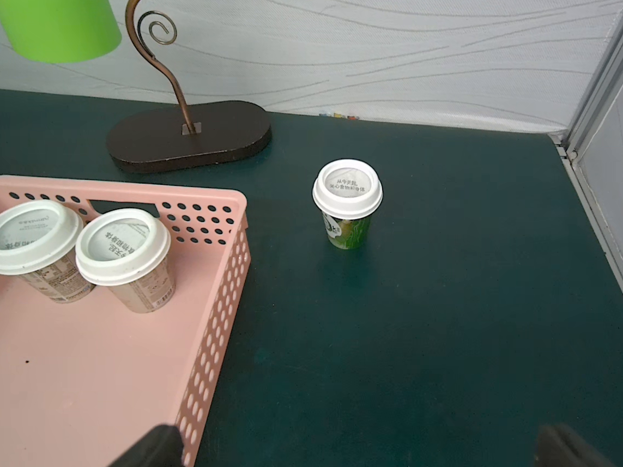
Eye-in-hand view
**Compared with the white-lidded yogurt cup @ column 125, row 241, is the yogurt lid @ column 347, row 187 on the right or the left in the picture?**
right

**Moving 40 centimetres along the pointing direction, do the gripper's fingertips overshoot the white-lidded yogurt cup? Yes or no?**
yes

